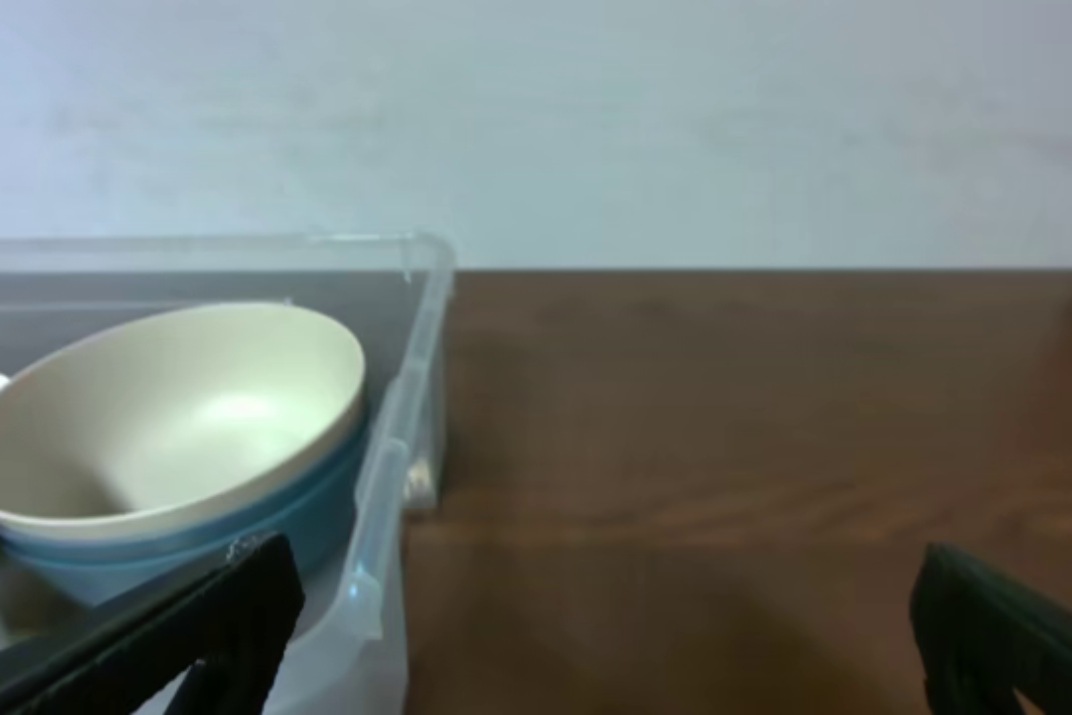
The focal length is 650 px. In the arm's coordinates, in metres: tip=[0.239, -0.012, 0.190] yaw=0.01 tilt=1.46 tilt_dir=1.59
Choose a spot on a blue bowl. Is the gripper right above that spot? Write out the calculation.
Blue bowl: at (96, 569)
Going straight down, the gripper lands: below the picture
Error right in the picture ~ -0.191 m
Error up in the picture ~ 0.098 m
Picture right, in the arm's axes = (cos(yaw), sin(yaw)) = (cos(0.01), sin(0.01)) = (1.000, 0.010)
Picture up, in the arm's axes = (-sin(yaw), cos(yaw)) = (-0.010, 1.000)
Move = error right * picture right + error up * picture up = -0.191 * (1.000, 0.010) + 0.098 * (-0.010, 1.000) = (-0.192, 0.096) m
Goal = tip + move = (0.239, -0.012) + (-0.192, 0.096) = (0.047, 0.084) m
Distance to move = sqrt((-0.192)**2 + 0.096**2) = 0.215 m
Lined up (within 0.02 m)? 0.215 >= 0.02, so no
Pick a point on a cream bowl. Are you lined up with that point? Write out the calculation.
Cream bowl: at (175, 416)
Going straight down, the gripper lands: below the picture
Error right in the picture ~ -0.231 m
Error up in the picture ~ 0.211 m
Picture right, in the arm's axes = (cos(yaw), sin(yaw)) = (cos(0.01), sin(0.01)) = (1.000, 0.010)
Picture up, in the arm's axes = (-sin(yaw), cos(yaw)) = (-0.010, 1.000)
Move = error right * picture right + error up * picture up = -0.231 * (1.000, 0.010) + 0.211 * (-0.010, 1.000) = (-0.233, 0.209) m
Goal = tip + move = (0.239, -0.012) + (-0.233, 0.209) = (0.006, 0.197) m
Distance to move = sqrt((-0.233)**2 + 0.209**2) = 0.313 m
Lined up (within 0.02 m)? 0.313 >= 0.02, so no
